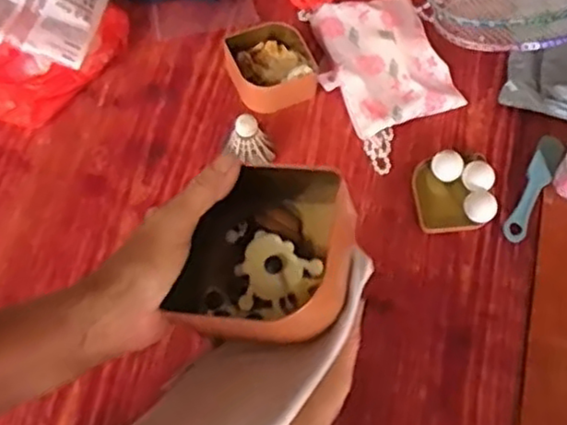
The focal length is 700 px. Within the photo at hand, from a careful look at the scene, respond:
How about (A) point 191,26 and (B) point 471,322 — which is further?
(A) point 191,26

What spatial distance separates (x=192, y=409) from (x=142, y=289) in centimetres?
7.8

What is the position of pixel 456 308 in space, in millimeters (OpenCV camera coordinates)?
(203, 111, 815)

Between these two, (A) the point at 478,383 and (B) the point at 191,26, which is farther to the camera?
(B) the point at 191,26

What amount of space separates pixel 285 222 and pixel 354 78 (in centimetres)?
49.1

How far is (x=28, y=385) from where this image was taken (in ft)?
1.321

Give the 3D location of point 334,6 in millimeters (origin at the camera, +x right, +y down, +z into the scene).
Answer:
(71, -288, 951)

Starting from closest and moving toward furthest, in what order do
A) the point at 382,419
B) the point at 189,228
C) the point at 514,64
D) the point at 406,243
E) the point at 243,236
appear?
1. the point at 189,228
2. the point at 243,236
3. the point at 382,419
4. the point at 406,243
5. the point at 514,64

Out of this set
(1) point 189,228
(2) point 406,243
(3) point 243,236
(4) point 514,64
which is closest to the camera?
(1) point 189,228

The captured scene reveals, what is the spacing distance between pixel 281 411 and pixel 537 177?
580mm

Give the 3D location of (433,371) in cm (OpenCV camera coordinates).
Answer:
(16.8, 17.7, 78.7)

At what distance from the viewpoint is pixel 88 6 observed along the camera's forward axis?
2.929 ft

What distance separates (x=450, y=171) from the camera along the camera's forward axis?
860 millimetres

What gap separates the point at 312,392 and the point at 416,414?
387 millimetres

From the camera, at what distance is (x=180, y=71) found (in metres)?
0.943

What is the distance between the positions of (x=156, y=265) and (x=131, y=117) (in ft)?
1.822

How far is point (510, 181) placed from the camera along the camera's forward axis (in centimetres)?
87.1

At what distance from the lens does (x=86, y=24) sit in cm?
88.7

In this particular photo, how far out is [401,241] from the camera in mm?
843

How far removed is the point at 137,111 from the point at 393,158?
340 mm

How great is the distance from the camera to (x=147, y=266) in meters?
0.396

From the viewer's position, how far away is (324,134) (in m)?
0.912
